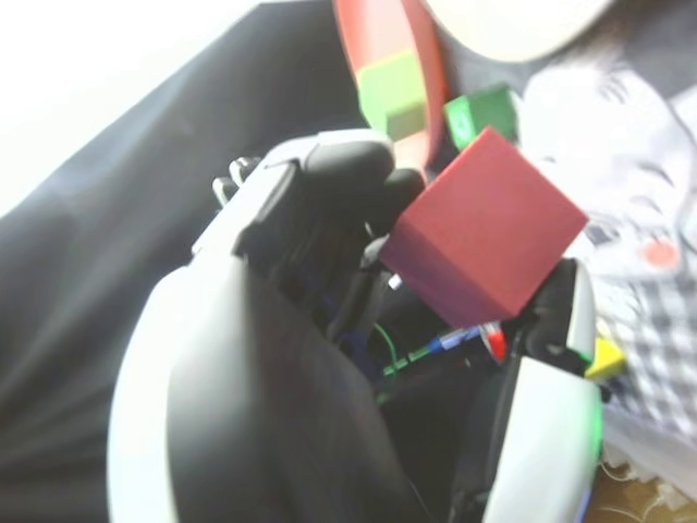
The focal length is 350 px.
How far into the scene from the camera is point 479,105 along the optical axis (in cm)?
21.7

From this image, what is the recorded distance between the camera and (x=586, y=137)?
0.565 ft

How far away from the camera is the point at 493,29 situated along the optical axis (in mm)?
203
